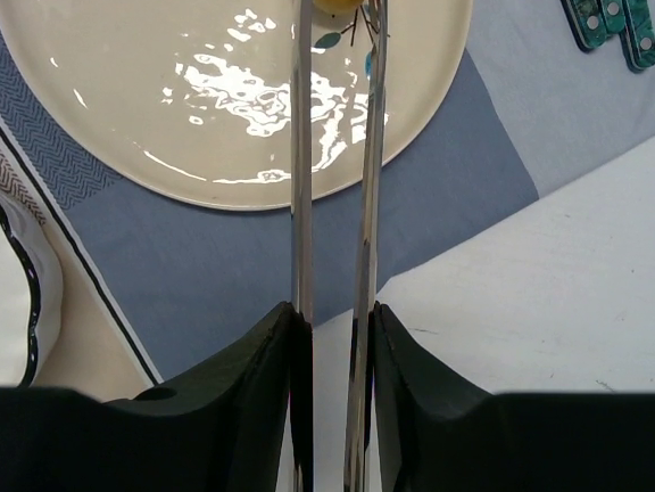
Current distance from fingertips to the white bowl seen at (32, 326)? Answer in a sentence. The fingertips are 119 mm from the white bowl.
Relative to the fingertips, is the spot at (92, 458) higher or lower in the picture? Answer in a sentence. In the picture, the spot at (92, 458) appears lower than the fingertips.
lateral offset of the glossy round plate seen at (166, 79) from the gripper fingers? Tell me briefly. For the glossy round plate seen at (166, 79): 78 mm left.
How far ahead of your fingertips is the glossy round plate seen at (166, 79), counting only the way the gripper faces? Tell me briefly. The glossy round plate seen at (166, 79): 109 mm.
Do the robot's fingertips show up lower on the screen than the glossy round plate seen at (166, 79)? Yes.
